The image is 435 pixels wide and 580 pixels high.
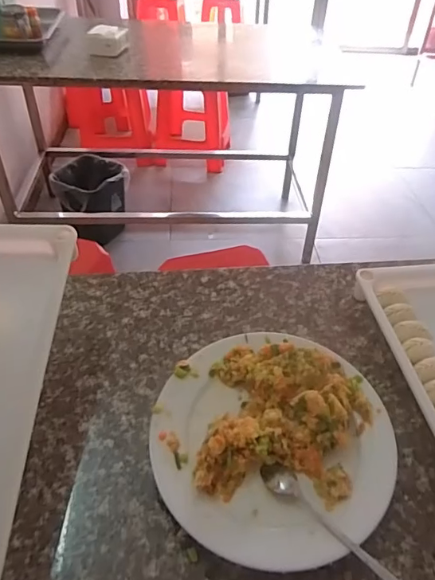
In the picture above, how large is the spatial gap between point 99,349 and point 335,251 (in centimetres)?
142.0

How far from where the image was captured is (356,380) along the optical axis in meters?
0.527

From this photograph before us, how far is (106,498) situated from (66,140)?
7.732 ft

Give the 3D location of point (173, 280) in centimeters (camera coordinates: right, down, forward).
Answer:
(-6.4, -1.6, 67.9)

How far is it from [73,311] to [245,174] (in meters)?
1.746

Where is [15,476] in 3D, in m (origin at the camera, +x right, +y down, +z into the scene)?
(-0.170, 0.156, 0.417)

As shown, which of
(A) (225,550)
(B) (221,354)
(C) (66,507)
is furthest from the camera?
(B) (221,354)

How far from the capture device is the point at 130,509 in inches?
18.27

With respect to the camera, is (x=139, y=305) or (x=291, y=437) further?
(x=139, y=305)

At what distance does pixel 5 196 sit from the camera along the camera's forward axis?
60.32 inches

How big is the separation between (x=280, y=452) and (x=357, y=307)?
0.259m

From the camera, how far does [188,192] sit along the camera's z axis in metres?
2.175

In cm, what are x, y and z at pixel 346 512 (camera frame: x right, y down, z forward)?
(12.0, 20.5, 44.1)

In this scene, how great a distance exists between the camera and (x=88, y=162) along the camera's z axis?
6.071ft

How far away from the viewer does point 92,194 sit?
1680mm

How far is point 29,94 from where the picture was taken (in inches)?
69.05

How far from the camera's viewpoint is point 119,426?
1.712 feet

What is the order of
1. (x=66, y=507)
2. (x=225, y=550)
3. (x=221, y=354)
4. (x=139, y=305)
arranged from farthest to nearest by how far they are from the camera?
1. (x=139, y=305)
2. (x=221, y=354)
3. (x=66, y=507)
4. (x=225, y=550)

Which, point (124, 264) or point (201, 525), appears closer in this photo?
point (201, 525)

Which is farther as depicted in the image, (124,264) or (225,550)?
(124,264)

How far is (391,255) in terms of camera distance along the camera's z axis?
186.0 centimetres

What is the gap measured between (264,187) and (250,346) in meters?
1.744

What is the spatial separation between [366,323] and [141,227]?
1.440 metres
